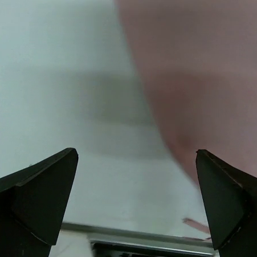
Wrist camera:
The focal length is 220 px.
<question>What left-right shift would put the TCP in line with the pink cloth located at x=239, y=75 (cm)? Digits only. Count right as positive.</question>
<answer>+8.3</answer>
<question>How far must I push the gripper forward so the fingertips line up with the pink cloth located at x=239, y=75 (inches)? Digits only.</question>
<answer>2.6</answer>
